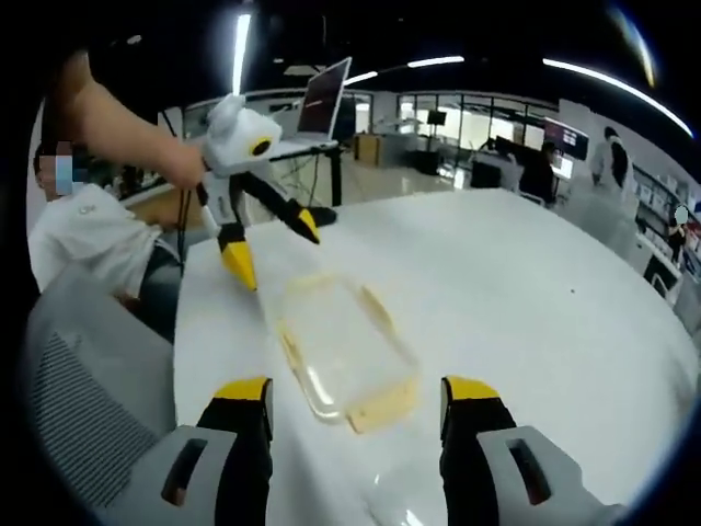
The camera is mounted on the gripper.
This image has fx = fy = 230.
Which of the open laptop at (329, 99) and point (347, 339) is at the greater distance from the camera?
the open laptop at (329, 99)
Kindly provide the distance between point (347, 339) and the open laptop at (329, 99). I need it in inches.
23.0 inches
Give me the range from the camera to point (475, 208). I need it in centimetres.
60.2 centimetres
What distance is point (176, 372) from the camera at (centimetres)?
18.3 centimetres
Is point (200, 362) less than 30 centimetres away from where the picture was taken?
yes
